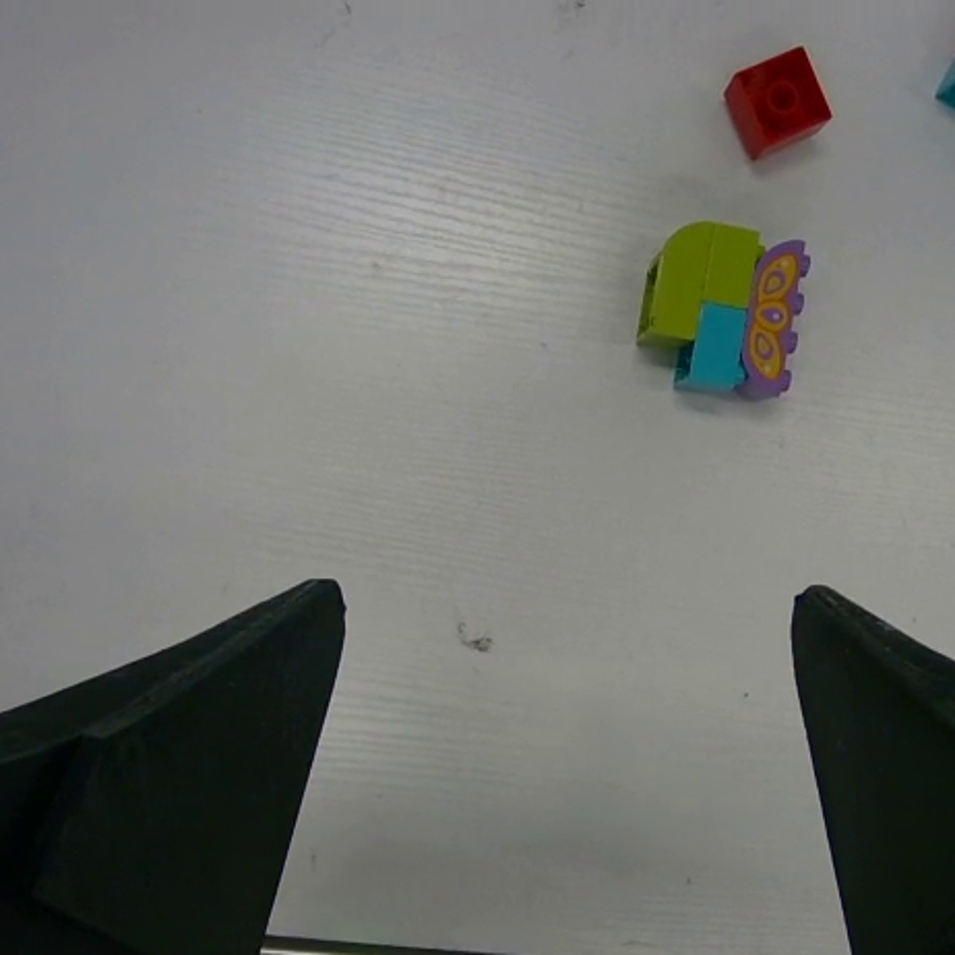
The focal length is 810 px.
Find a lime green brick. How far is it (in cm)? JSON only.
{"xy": [730, 273], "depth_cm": 31.7}
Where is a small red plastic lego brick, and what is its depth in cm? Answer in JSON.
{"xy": [776, 98], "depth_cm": 32.5}
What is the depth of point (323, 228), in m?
0.329
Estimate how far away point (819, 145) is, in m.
0.350
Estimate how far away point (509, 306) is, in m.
0.339
